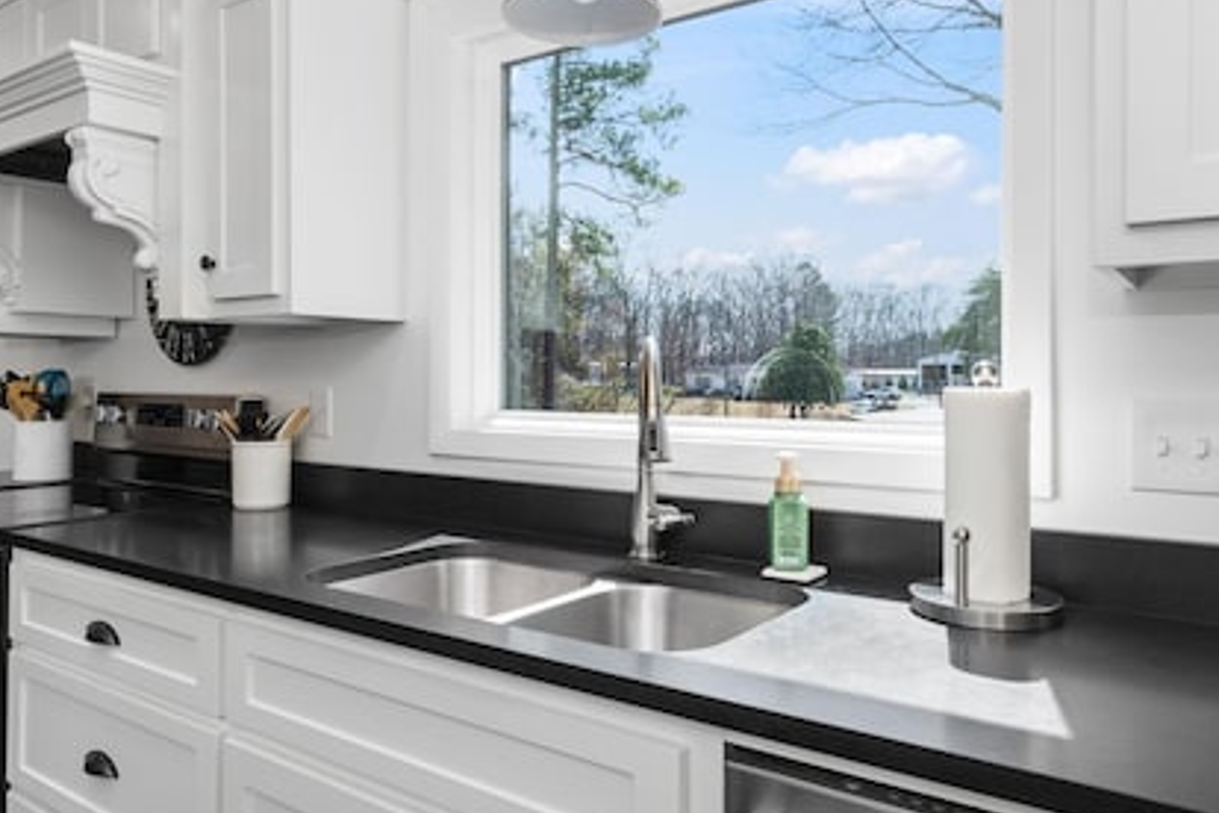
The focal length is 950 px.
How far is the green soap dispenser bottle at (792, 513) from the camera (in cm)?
155.7
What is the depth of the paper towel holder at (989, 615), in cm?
128.3
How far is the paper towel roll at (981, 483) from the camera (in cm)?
128.8
